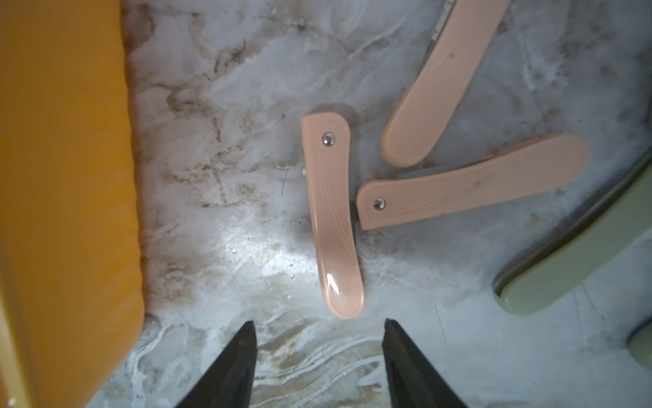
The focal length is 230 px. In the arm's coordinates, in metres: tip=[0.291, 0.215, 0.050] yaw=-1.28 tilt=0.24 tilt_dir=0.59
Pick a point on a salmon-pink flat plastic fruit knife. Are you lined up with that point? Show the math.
Salmon-pink flat plastic fruit knife: at (333, 219)
Going straight down, the gripper lands at: (326, 293)
Offset right in the image ≈ 0.003 m
Offset up in the image ≈ 0.038 m
Image right, in the arm's axes = (cos(yaw), sin(yaw)) = (cos(-1.28), sin(-1.28)) = (0.287, -0.958)
Image up, in the arm's axes = (-sin(yaw), cos(yaw)) = (0.958, 0.287)
Move = offset right × image right + offset up × image up = 0.003 × (0.287, -0.958) + 0.038 × (0.958, 0.287) = (0.037, 0.008) m
Target = tip + move = (0.291, 0.215) + (0.037, 0.008) = (0.328, 0.223) m
Length of the move = √(0.037² + 0.008²) = 0.038 m
Lined up (within 0.02 m)? 0.038 ≥ 0.02, so no
